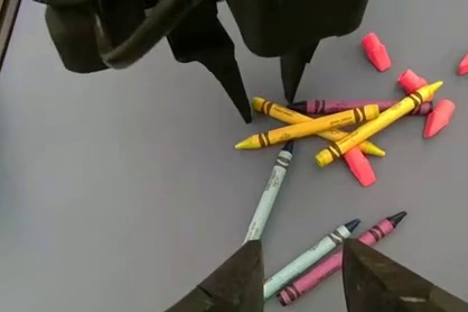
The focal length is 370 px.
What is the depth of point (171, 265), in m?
0.229
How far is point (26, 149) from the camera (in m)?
0.260
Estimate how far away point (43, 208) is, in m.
0.248
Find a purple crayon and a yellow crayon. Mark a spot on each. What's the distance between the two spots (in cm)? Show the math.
Purple crayon: pixel (319, 273), depth ~ 21.4 cm
Yellow crayon: pixel (409, 104), depth ~ 22.1 cm
Offset in the image plane ~ 11.5 cm
Depth offset = 22.1 - 21.4 = 0.7 cm
Straight-line distance = sqrt(offset in the image plane**2 + depth offset**2) = sqrt(11.5**2 + 0.7**2) = 11.5 cm
